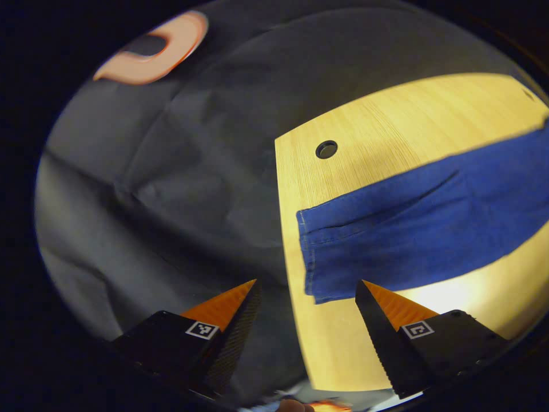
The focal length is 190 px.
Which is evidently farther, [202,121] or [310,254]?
[202,121]

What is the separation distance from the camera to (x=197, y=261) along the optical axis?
565mm

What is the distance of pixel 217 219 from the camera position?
642 millimetres

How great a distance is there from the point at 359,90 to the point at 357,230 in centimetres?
39.2

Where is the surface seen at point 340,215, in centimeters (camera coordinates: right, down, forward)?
(11.1, 1.8, 29.3)

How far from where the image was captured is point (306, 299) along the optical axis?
0.892 ft

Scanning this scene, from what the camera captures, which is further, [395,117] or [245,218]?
[245,218]

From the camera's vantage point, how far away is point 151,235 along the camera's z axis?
18.16 inches

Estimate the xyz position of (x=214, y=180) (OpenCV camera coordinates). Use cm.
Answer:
(-19.7, -9.3, 56.9)

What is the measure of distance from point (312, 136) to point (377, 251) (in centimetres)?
34.4

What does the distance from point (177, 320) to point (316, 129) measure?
1.604 ft

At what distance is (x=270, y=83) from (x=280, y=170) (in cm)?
24.8

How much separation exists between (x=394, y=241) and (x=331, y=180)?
0.586 ft

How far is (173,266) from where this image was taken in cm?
47.8

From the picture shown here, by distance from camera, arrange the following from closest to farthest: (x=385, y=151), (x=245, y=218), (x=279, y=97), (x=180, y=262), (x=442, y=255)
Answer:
(x=442, y=255), (x=385, y=151), (x=279, y=97), (x=180, y=262), (x=245, y=218)

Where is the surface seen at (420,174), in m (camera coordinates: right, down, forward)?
(0.231, -0.060, 0.222)

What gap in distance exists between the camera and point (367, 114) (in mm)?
343

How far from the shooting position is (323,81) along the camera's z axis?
12.59 inches

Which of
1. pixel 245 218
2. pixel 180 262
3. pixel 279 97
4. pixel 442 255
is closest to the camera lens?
pixel 442 255

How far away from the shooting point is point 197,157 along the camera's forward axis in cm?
49.0

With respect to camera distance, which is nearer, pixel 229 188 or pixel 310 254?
pixel 310 254

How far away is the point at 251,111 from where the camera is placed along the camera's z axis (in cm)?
39.7

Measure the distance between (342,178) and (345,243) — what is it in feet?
0.46
